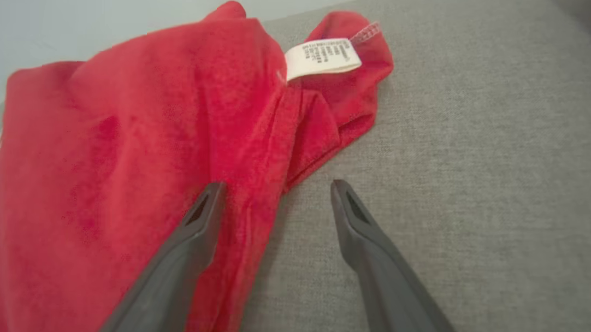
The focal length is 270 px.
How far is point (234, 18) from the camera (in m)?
0.12
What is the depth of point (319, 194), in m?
0.13
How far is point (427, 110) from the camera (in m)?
0.14
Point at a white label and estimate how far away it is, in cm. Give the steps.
Pixel: (323, 57)
Edge pixels: (285, 63), (356, 52)
Apparent size = √((356 - 285)² + (63 - 52)²) = 72 px
Actual size ≈ 3.3 cm
Distance = focal length · actual size / apparent size = 270 · 3.3 / 72 = 12.4 cm
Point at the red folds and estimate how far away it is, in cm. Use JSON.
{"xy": [129, 144], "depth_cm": 10.5}
